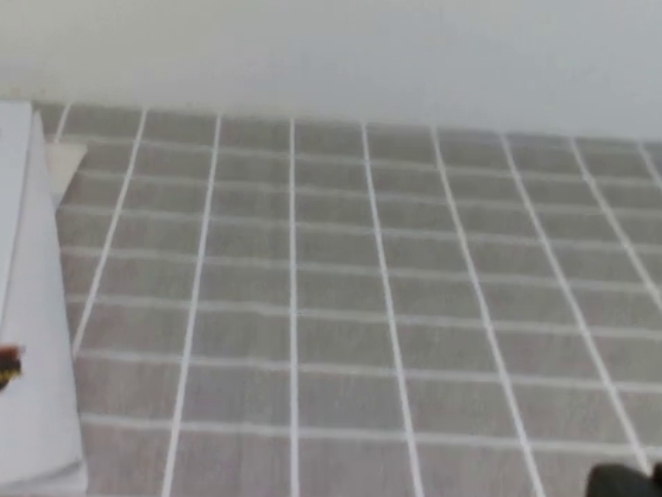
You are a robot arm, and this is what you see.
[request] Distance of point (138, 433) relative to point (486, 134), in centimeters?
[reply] Approximately 35.7 centimeters.
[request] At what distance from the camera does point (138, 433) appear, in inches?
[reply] Close to 13.6 inches.
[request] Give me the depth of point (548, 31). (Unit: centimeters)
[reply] Estimated at 56.1 centimeters.
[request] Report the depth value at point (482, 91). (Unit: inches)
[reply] Maybe 23.0 inches.
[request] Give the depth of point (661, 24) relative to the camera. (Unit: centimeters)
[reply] 56.5 centimeters or so.
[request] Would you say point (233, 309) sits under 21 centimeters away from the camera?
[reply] no
